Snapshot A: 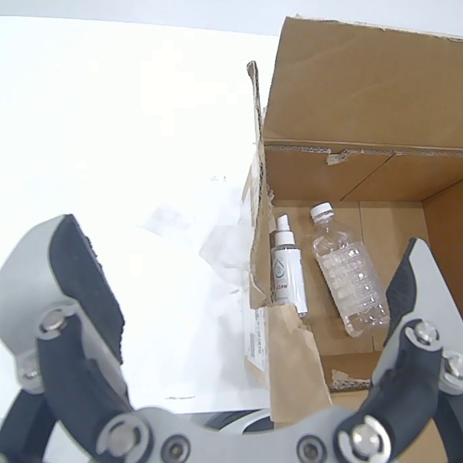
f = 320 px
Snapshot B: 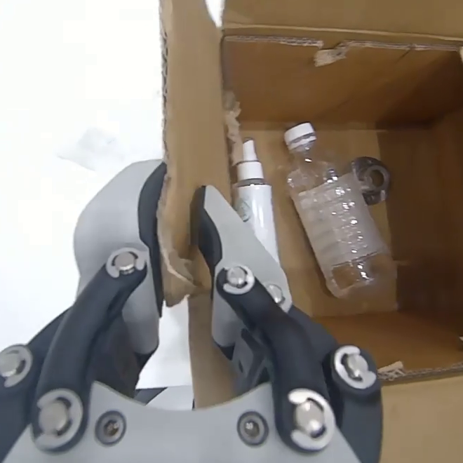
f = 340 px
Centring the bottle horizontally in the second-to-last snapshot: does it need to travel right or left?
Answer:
left
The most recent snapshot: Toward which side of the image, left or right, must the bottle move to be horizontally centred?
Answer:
left
